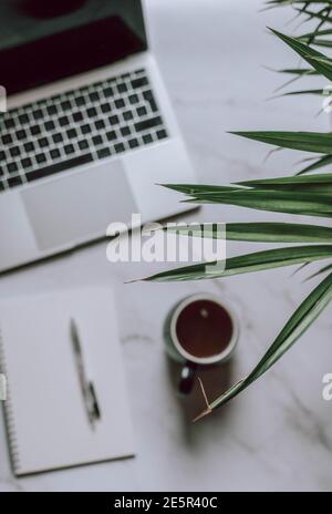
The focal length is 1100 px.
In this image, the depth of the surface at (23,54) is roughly 1421 mm.
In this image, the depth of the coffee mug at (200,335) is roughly 1381 mm.
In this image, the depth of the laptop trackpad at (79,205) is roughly 1430 mm.
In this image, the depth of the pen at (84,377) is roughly 1402 mm.
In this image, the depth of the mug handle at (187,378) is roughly 1342 mm.
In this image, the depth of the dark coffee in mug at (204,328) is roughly 1380 mm.
